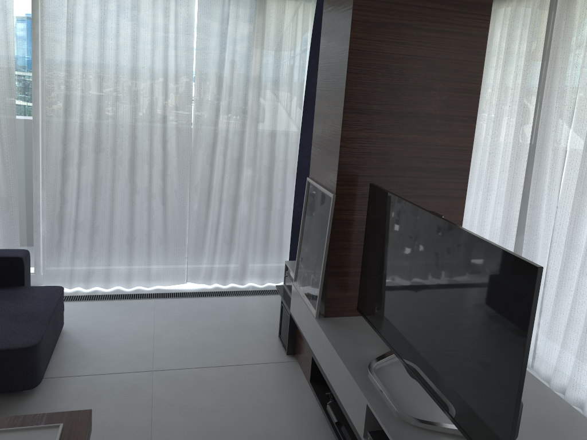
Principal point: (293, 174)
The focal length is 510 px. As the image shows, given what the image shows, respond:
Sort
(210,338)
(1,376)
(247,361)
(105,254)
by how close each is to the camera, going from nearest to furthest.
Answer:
(1,376)
(247,361)
(210,338)
(105,254)

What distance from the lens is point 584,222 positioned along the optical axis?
2979 millimetres

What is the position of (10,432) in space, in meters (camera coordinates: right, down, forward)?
(-1.10, 1.00, 1.96)

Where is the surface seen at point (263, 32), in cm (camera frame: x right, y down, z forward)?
(-24, -115, 408)

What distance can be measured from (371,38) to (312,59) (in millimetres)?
1667

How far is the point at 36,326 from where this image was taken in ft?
9.52

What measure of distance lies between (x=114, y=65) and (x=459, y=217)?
2.73 metres

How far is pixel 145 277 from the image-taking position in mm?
4218

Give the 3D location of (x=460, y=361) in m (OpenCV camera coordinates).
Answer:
(0.60, 0.67, 1.81)

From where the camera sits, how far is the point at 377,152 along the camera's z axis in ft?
8.89

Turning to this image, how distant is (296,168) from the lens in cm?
437

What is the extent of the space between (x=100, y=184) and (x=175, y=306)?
1127mm

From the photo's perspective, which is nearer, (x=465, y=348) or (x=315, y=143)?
(x=465, y=348)

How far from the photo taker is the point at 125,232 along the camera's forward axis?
162 inches

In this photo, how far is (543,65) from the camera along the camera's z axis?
3306 mm

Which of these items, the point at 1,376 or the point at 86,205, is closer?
the point at 1,376

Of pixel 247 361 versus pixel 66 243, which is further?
pixel 66 243

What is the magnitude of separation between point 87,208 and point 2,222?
2.09 ft

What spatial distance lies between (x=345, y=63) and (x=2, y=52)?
2.68m

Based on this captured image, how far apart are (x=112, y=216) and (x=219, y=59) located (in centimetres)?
151

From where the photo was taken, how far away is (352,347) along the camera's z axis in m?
2.51

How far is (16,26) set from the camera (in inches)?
149

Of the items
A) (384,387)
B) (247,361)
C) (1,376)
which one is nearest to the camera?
(384,387)
